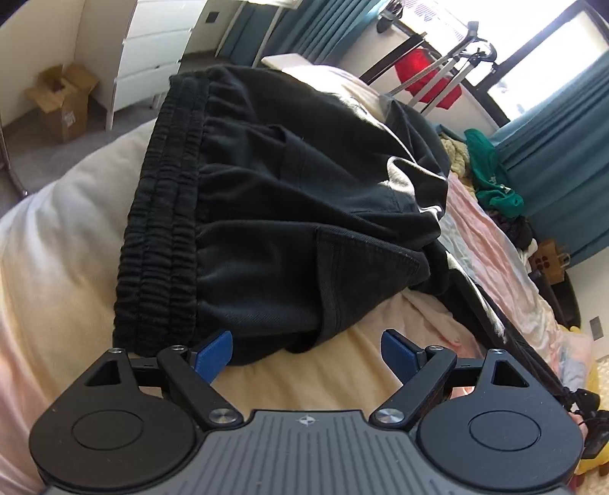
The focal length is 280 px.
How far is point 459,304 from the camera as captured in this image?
15.20 inches

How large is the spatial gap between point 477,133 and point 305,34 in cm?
122.4

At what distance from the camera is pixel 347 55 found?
1.459 meters

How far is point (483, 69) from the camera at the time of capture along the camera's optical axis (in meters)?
1.253

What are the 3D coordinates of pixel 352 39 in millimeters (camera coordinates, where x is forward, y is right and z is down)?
(1331, 261, -1403)

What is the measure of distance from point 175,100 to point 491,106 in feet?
6.362

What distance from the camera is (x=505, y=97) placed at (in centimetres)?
129.6

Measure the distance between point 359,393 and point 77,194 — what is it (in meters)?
0.331

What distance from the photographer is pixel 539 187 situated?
139.4cm

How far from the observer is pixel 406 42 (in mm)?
756

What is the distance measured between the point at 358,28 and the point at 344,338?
1.805 metres

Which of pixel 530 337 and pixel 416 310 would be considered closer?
pixel 416 310

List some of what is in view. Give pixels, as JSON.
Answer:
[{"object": "cardboard box", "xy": [61, 103]}]

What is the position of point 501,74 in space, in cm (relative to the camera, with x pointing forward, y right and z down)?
(120.1, 123.4, -124.0)

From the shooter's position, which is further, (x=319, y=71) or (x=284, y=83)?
(x=319, y=71)

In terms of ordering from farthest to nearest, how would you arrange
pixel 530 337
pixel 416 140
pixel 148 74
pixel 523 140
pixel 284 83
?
pixel 523 140 > pixel 148 74 > pixel 530 337 > pixel 416 140 > pixel 284 83

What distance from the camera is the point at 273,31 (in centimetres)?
134.8

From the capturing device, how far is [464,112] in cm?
143.4
